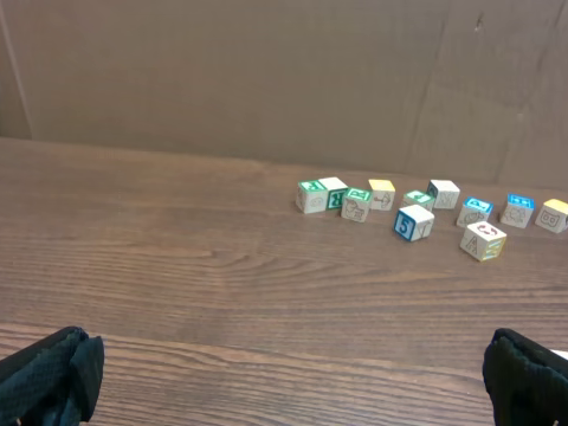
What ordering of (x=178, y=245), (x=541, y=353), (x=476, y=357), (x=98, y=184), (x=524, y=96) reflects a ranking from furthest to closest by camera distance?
1. (x=524, y=96)
2. (x=98, y=184)
3. (x=178, y=245)
4. (x=476, y=357)
5. (x=541, y=353)

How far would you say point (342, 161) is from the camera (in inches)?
24.71

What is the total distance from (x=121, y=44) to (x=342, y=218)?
0.42 m

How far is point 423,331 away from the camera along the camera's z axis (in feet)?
1.08

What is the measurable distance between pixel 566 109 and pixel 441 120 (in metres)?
0.17

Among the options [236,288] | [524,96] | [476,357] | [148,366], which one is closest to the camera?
[148,366]

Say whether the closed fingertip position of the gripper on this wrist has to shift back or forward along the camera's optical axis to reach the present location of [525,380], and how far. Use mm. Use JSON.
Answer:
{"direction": "back", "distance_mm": 22}

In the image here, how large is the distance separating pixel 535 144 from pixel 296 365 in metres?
0.52

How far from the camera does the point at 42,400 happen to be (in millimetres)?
79

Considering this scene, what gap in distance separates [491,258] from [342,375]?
25.1 centimetres

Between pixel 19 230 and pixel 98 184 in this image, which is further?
pixel 98 184

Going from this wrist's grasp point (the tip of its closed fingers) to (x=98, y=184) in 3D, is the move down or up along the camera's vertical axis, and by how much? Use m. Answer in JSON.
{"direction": "up", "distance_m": 0.073}

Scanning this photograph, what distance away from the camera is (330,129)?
1.980ft

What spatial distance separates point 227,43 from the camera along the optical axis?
0.56 m

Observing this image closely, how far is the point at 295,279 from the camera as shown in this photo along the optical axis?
1.229 feet

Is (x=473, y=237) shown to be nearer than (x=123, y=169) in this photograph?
Yes

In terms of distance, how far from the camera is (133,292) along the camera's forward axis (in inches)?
13.39

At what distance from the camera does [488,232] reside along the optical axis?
0.42m

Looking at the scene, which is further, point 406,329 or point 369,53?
point 369,53

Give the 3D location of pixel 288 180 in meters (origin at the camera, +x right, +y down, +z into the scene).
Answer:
(0.006, -0.048, 0.567)

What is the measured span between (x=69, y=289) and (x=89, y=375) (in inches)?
11.16

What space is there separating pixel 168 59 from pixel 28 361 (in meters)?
0.58

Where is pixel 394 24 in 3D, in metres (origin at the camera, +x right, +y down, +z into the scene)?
(0.150, -0.257, 0.522)

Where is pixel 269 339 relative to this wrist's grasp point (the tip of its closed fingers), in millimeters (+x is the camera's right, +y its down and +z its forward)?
(-10, 67, 214)

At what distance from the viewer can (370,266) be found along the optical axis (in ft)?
1.32

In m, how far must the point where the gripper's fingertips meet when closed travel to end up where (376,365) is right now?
0.23

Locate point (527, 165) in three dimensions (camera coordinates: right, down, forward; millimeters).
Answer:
(380, -75, 601)
